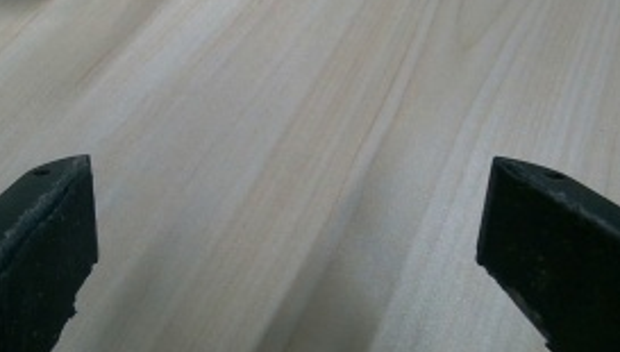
Judging by depth only, is point [126, 266] nearer to the viewer than point [443, 214]? Return a boolean. true
Where along the depth axis is point [37, 325], counting from the camera? Use centimetres. Number only. 6.9
What's the as-the-crow-flies distance from point [126, 266] to point [51, 130]? Use centimetres. Number only. 4.4
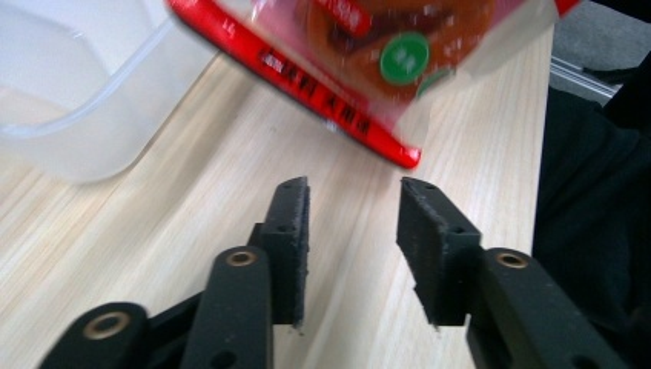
Judging by depth only, is point [496, 299] nearer to the viewer than point [183, 271]? Return a boolean. true
Where along the depth axis is point [605, 192], counting from the camera? Use centimetres. Number only. 25.6
What's the as-the-crow-flies distance from point [72, 185] to point [165, 65]? Use centimetres. Number only. 6.8
